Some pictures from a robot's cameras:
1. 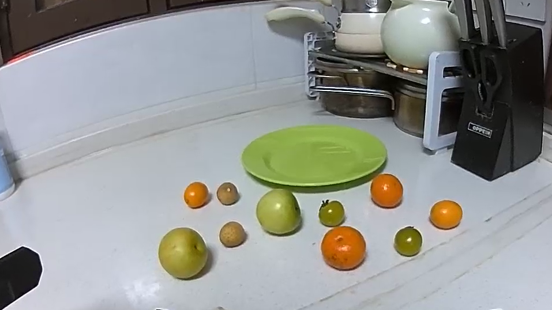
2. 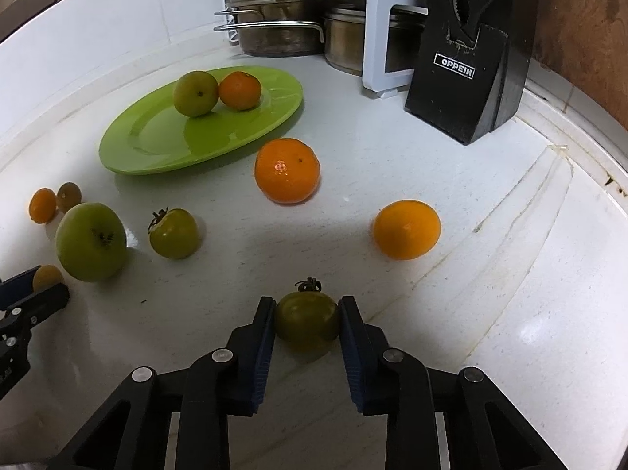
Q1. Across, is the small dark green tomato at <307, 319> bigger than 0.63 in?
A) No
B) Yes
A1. B

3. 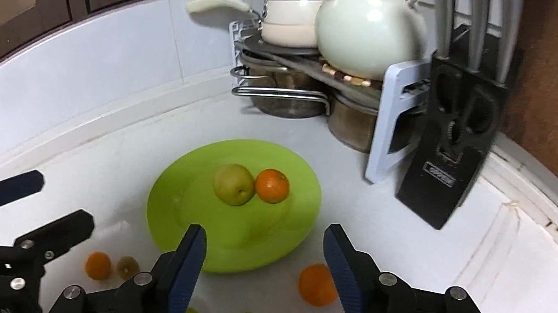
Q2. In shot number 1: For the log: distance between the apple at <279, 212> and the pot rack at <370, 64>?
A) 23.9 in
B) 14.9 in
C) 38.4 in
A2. B

